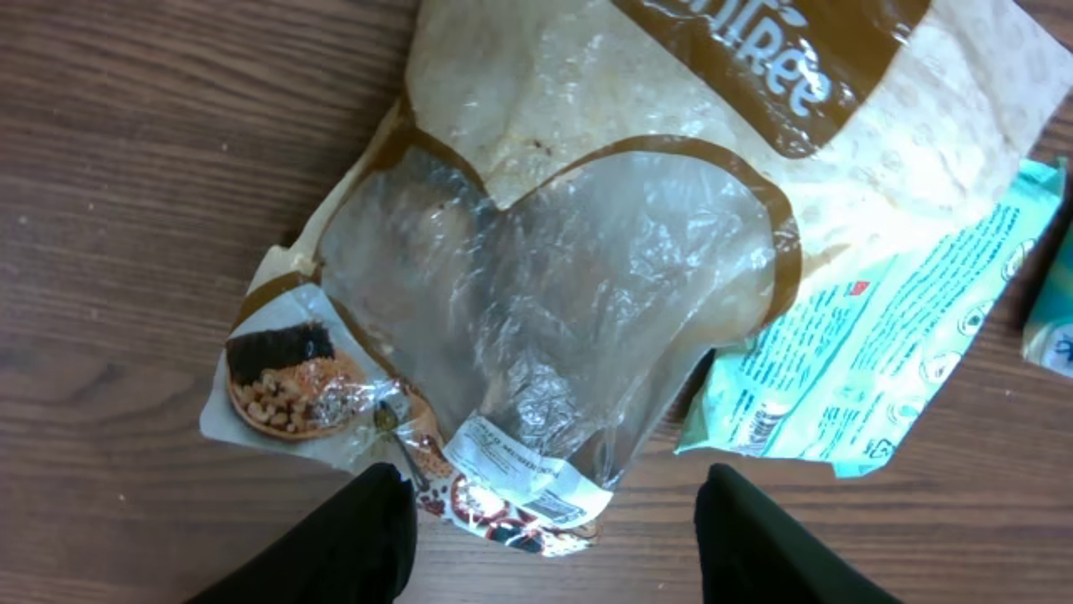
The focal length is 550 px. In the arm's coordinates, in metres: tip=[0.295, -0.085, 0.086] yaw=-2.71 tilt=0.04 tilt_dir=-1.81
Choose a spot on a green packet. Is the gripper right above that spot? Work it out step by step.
Green packet: pixel (813, 395)
Going straight down, the gripper lands at: (530, 363)
Gap right in the picture ≈ 0.092 m
Gap up in the picture ≈ -0.029 m
Picture right, in the arm's axes = (cos(yaw), sin(yaw)) = (cos(-2.71), sin(-2.71)) = (-0.908, -0.418)
Picture up, in the arm's axes = (-sin(yaw), cos(yaw)) = (0.418, -0.908)
Move = gap right * picture right + gap up * picture up = 0.092 * (-0.908, -0.418) + (-0.029) * (0.418, -0.908) = (-0.096, -0.012) m
Target = tip + move = (0.295, -0.085) + (-0.096, -0.012) = (0.199, -0.097) m
Distance to move = sqrt((-0.096)^2 + (-0.012)^2) = 0.097 m
Lined up (within 0.02 m)? 0.097 >= 0.02, so no
